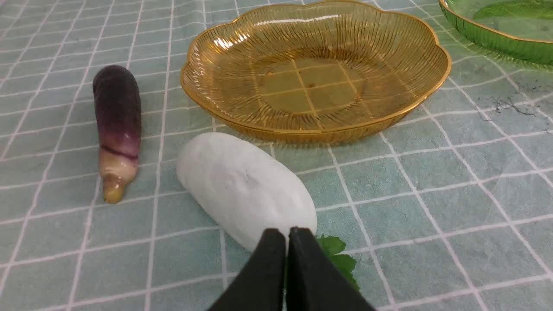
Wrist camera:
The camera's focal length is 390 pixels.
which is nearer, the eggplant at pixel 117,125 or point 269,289 point 269,289
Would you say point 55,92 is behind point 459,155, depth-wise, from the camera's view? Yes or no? yes
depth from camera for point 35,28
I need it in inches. approximately 21.7 inches
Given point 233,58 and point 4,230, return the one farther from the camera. point 233,58
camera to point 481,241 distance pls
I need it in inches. approximately 9.9 inches
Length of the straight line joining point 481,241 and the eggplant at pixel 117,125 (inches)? approximately 11.1 inches
